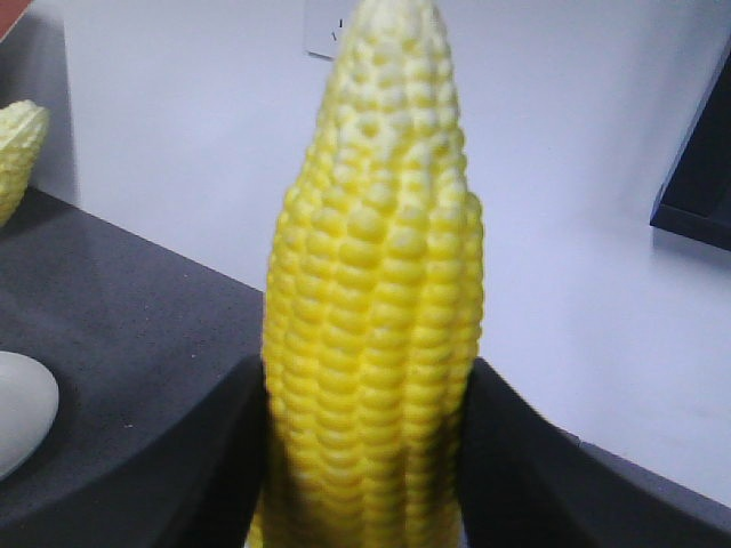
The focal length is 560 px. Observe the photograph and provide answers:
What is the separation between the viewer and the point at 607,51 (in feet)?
1.668

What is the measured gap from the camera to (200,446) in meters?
0.081

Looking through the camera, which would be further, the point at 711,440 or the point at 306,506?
the point at 711,440

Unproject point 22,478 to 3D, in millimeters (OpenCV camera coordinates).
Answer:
(-342, 225, 559)

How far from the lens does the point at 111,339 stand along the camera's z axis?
2.406ft

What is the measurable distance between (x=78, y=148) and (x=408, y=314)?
3.158ft

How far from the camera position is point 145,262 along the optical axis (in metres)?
0.884

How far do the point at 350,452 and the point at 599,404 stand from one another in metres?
0.645

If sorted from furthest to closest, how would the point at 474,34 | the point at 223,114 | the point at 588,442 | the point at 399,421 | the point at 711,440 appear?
the point at 223,114, the point at 588,442, the point at 711,440, the point at 474,34, the point at 399,421

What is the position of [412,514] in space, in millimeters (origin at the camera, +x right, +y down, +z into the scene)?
(7, 44, 95)

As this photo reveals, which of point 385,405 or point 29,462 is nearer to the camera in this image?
point 385,405

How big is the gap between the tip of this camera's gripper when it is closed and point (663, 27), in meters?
0.488

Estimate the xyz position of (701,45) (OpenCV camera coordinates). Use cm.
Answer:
(27.4, -17.0, 47.2)

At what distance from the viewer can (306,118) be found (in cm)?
68.2

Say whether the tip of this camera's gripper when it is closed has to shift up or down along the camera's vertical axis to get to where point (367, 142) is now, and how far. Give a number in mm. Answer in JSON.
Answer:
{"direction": "up", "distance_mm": 47}

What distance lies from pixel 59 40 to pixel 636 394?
2.946 ft

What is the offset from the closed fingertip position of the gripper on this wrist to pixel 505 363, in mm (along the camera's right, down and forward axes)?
(166, 106, 570)

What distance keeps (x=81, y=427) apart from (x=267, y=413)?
61.0cm

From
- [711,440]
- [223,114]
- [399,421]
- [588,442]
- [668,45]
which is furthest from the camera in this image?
[223,114]

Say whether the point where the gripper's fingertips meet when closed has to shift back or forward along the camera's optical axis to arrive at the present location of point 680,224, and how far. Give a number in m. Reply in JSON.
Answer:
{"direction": "forward", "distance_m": 0.348}

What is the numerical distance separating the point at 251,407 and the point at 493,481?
41mm

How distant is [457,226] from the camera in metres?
0.092

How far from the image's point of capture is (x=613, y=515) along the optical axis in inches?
2.57

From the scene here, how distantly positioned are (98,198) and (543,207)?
72.1cm

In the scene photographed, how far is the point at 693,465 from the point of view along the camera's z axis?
0.629 meters

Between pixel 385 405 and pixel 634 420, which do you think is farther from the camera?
pixel 634 420

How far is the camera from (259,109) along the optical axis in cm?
71.1
